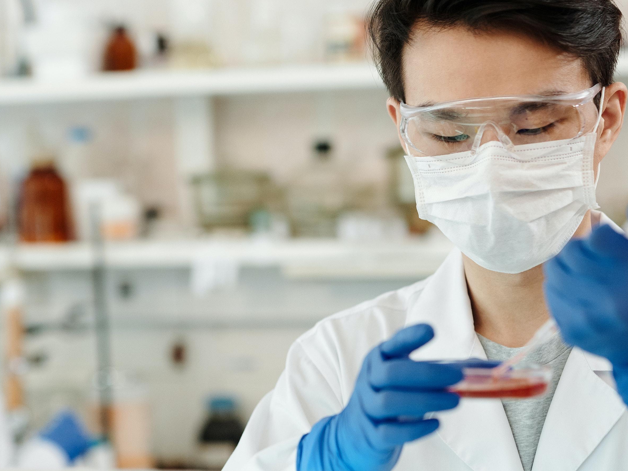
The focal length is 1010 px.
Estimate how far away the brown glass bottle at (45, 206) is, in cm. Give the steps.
Edge pixels: (45, 161), (45, 241)
Real size ≈ 23.7 cm
Size in the image = 241 - 161 = 80 px
Depth = focal length · real size / size in the image = 1010 · 23.7 / 80 = 299.2 cm
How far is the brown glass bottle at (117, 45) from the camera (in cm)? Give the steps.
Edge pixels: (119, 24), (119, 70)
Real size ≈ 13.5 cm
Size in the image = 70 - 24 = 46 px
Depth = focal length · real size / size in the image = 1010 · 13.5 / 46 = 296.4 cm
